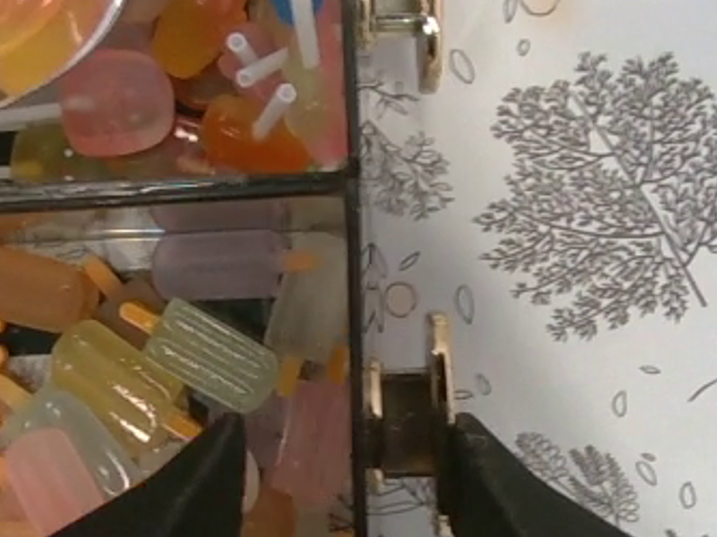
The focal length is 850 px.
[INFO] the gold clasp at (406, 415) offset left or right: right 0.01 metres
